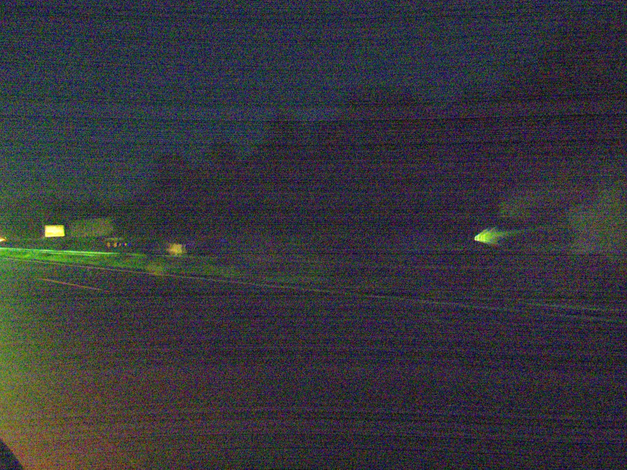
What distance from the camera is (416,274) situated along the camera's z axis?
11.6 metres

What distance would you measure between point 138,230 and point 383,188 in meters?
50.7

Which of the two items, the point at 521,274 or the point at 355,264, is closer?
the point at 521,274

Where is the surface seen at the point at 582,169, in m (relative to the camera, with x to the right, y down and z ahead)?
(19.02, -4.51, 29.00)

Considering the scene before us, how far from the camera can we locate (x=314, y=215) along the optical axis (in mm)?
43341

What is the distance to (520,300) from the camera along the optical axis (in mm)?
9439

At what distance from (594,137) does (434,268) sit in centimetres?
2490

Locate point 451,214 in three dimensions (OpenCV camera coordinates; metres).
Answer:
(11.56, -1.64, 33.71)

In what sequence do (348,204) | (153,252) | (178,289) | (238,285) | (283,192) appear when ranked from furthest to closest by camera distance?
1. (283,192)
2. (348,204)
3. (153,252)
4. (238,285)
5. (178,289)

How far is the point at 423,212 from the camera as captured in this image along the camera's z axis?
36176 millimetres

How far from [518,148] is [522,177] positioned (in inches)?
85.7

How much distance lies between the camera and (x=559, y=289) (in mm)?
9165

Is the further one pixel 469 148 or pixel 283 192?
pixel 283 192

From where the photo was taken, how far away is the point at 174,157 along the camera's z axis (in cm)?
7136

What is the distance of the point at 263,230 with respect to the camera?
160 feet

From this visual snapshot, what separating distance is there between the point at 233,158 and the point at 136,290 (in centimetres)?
4854

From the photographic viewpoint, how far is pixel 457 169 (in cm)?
3420

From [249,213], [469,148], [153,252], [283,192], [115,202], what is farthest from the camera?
[115,202]

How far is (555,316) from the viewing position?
748 cm

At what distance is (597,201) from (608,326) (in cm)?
2584

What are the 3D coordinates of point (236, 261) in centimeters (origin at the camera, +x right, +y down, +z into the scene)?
(-324, 107, 1633)

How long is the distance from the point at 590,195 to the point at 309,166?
99.2 ft

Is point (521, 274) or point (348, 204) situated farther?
point (348, 204)
